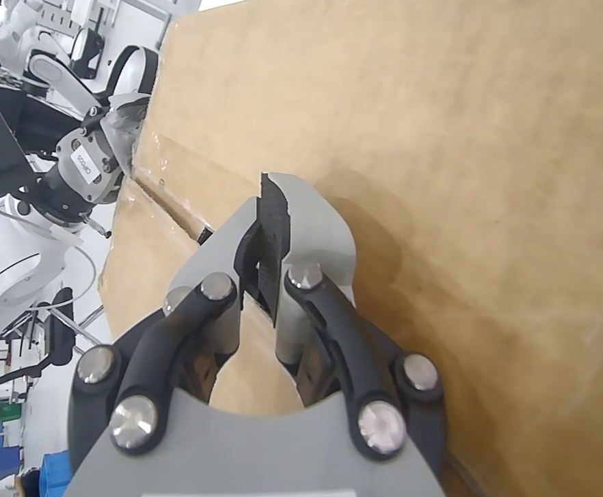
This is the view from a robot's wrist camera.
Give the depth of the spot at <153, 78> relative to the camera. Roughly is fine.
1739 mm
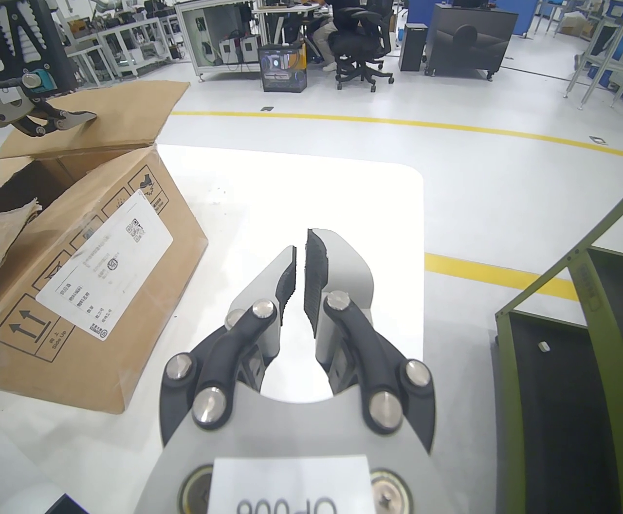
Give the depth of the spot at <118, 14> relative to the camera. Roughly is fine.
3383 mm
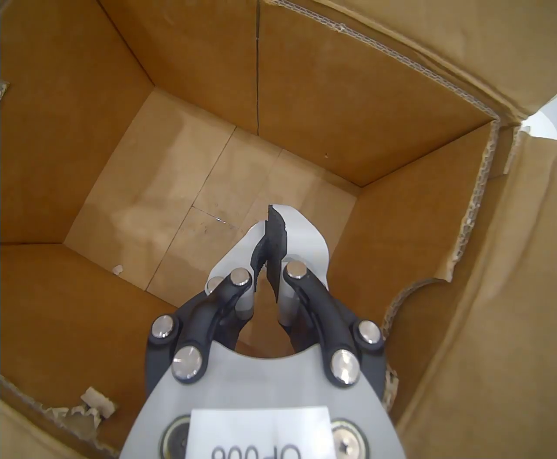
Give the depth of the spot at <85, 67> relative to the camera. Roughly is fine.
161 mm
